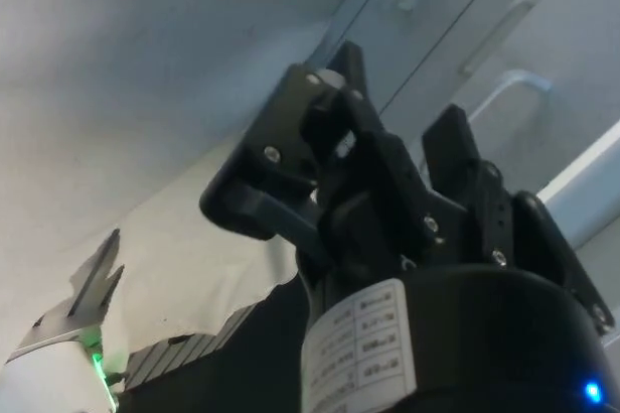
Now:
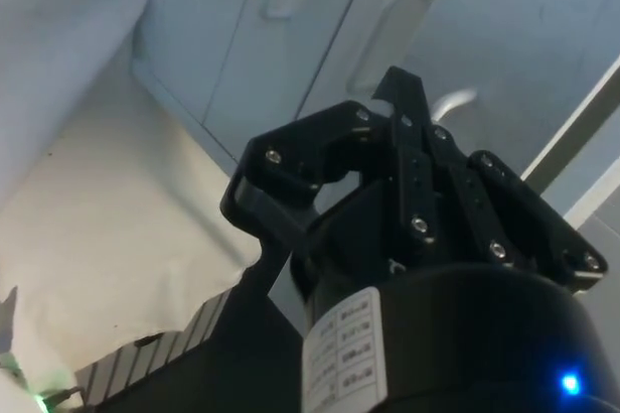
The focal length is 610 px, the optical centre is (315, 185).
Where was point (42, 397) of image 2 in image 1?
[104, 375]
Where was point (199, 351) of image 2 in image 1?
[211, 358]
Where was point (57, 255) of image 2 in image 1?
[161, 243]
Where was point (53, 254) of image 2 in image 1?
[159, 241]
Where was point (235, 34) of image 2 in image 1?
[410, 80]
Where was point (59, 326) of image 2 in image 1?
[129, 310]
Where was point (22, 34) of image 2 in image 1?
[233, 48]
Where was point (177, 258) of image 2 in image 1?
[237, 264]
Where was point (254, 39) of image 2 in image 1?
[430, 87]
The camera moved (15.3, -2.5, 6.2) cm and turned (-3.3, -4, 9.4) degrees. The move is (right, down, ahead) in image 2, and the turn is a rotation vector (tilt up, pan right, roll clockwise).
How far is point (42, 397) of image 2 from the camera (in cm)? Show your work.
In image 1: (104, 375)
Lens distortion: small
Without the rotation = (104, 375) rotated by (3.3, 4, -9.4) degrees = (183, 361)
Disparity in x = 183 - 42 = 141 px
Pixels from centre = 183 - 315 = -132 px
Depth = (focal length * move right - pixels from centre * move ahead) / disparity = (610 * 15.3 - (-132) * 6.2) / 141 = (9333 - (-818.4)) / 141 = 10151.4 / 141 = 72.0 cm
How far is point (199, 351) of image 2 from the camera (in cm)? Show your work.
In image 1: (211, 358)
Lens distortion: small
Without the rotation = (211, 358) rotated by (3.3, 4, -9.4) degrees = (281, 330)
Disparity in x = 281 - 199 = 82 px
Pixels from centre = 281 - 315 = -34 px
Depth = (focal length * move right - pixels from centre * move ahead) / disparity = (610 * 15.3 - (-34) * 6.2) / 82 = (9333 - (-210.8)) / 82 = 9543.8 / 82 = 116.4 cm
